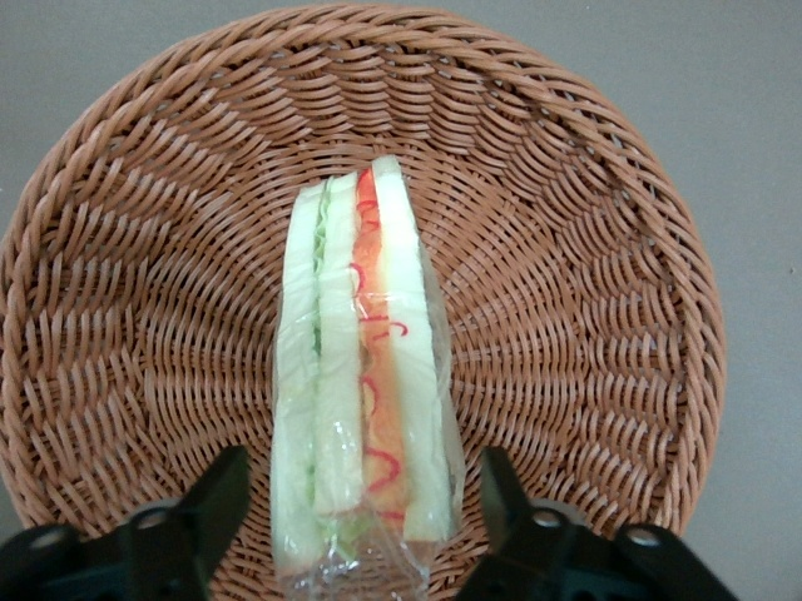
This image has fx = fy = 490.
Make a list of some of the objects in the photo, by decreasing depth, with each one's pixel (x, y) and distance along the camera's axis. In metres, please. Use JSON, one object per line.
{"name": "brown wicker basket", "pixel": [140, 266], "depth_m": 0.225}
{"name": "wrapped sandwich", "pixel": [367, 468], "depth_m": 0.123}

